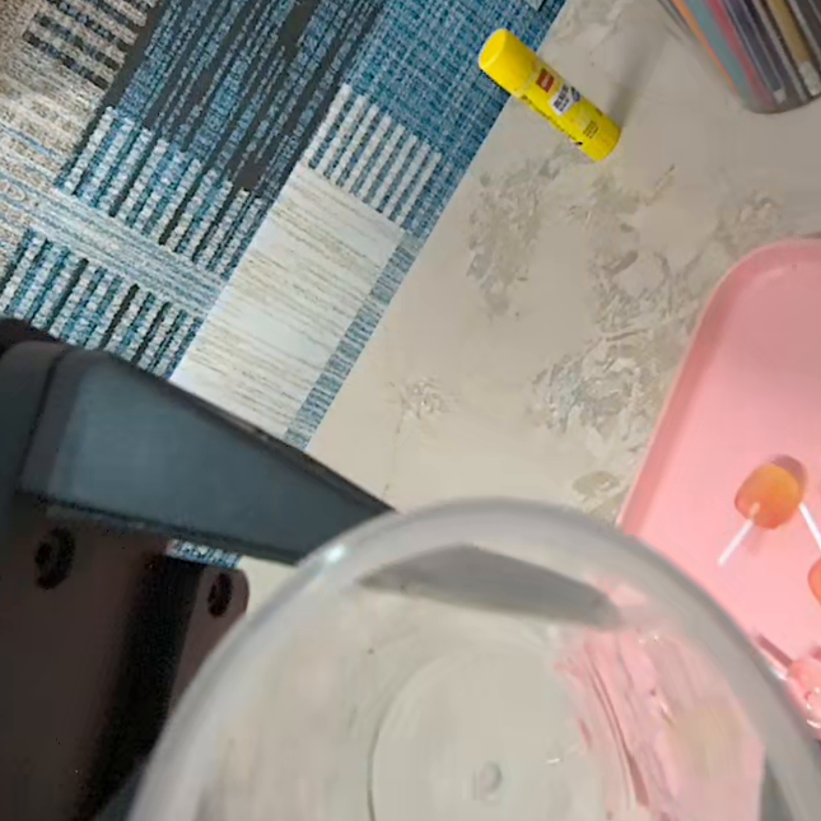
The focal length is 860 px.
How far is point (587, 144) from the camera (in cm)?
53.2
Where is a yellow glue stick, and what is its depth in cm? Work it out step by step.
Position in the image: (514, 69)
Endpoints: (486, 43), (612, 148)
Size in the image = sqrt((612 - 486)^2 + (148 - 43)^2) = 164 px
Actual size ≈ 10.0 cm
Depth = focal length * actual size / size in the image = 860 * 10.0 / 164 = 52.4 cm
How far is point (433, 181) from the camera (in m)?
0.75
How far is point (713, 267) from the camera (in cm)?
42.2
